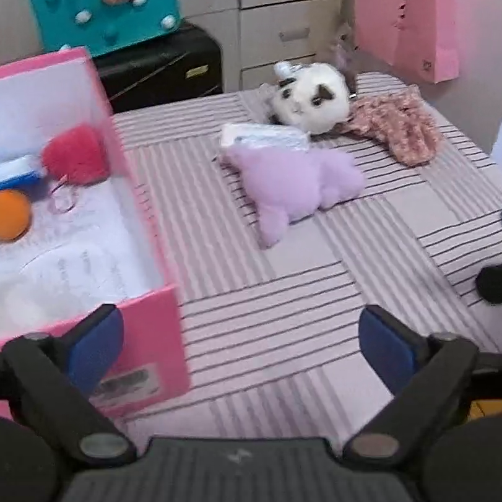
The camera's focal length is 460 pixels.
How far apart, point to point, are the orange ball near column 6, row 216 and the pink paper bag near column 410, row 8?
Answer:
About 95.1 cm.
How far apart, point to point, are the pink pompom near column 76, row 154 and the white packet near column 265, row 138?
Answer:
About 17.4 cm.
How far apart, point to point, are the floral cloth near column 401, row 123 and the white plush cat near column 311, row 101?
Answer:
About 9.2 cm.
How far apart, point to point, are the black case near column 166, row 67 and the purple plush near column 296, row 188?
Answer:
About 66.6 cm.
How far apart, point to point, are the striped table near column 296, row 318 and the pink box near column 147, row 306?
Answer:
About 14.7 cm.
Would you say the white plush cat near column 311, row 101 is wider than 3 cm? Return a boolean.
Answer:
true
